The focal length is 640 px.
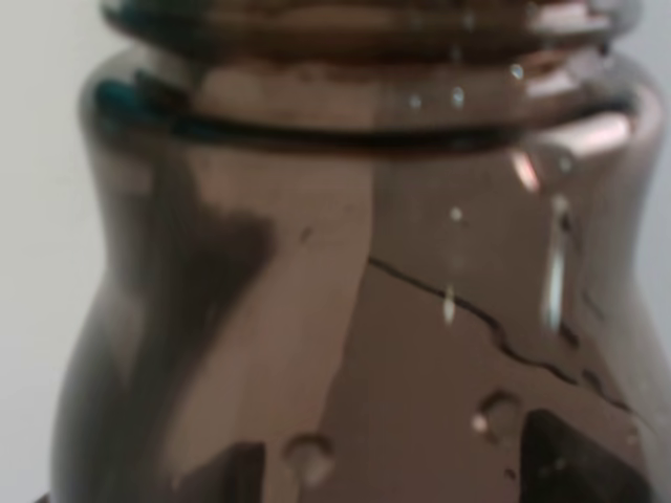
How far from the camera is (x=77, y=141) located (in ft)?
0.815

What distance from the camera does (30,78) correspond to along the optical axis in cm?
21.6

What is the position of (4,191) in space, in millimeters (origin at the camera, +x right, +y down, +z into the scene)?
(-116, -21, 225)

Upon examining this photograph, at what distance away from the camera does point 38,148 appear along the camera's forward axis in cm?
23.2

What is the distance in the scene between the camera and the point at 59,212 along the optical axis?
0.833ft

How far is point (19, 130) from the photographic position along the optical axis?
0.220m

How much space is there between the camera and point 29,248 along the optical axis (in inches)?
9.75

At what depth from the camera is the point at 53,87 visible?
0.227 m

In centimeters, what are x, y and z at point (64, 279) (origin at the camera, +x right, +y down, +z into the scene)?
(-11.5, 1.1, 27.2)

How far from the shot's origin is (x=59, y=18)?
0.710 ft

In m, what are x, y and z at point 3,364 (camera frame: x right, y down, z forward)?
(-0.135, 0.045, 0.260)

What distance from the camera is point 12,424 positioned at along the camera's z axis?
0.283 m
